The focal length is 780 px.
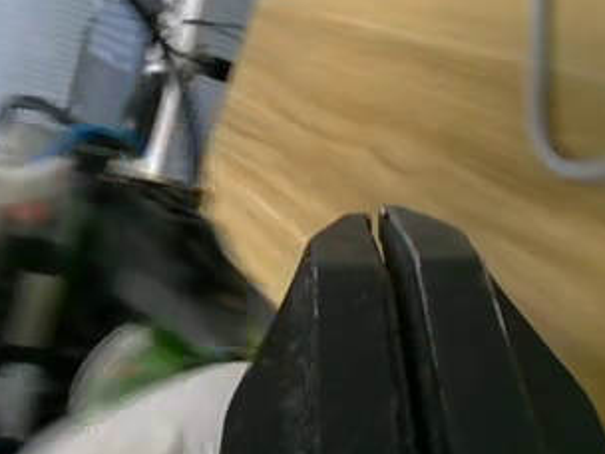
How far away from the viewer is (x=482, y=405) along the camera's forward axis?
0.064 m

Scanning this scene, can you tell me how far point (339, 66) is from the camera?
0.511m

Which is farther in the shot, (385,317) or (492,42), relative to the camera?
(492,42)

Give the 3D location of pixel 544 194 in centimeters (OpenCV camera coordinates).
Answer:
(10.4, -1.4, 33.2)

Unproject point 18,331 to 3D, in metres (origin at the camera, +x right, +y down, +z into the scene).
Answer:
(-0.070, 0.026, 0.195)

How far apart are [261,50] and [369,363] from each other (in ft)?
1.920

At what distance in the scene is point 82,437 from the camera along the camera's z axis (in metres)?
0.101

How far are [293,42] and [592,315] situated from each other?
0.351 metres

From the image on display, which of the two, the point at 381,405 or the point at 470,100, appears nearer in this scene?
the point at 381,405

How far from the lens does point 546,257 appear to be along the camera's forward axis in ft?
1.064

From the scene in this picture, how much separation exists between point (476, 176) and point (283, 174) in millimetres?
208

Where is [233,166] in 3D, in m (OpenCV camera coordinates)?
(-0.056, -0.049, 0.637)

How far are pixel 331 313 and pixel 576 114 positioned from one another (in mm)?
282

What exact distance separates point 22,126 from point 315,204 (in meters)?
0.260

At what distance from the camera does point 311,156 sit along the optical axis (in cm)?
52.3

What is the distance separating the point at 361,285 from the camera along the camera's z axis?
76 millimetres

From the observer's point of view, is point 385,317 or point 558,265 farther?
point 558,265

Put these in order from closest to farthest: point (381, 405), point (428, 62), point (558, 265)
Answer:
1. point (381, 405)
2. point (558, 265)
3. point (428, 62)

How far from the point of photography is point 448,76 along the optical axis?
0.405m

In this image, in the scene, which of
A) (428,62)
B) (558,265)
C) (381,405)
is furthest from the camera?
(428,62)

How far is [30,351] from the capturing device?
197 mm

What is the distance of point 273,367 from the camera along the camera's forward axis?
73mm

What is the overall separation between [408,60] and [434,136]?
5.9 cm
